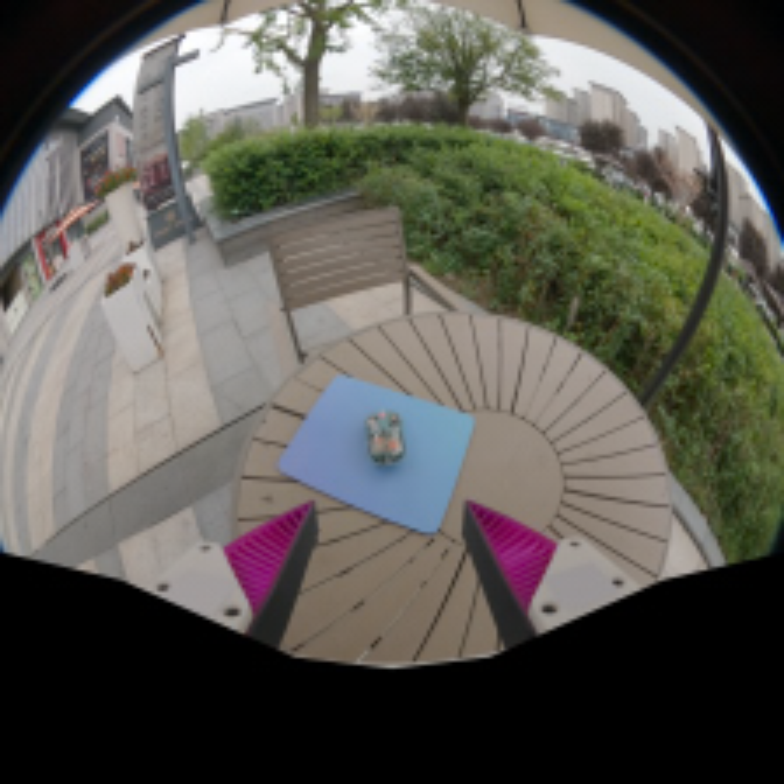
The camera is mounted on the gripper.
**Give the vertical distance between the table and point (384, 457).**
0.023 meters

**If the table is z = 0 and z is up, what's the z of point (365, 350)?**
0.000 meters

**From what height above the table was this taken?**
0.421 meters

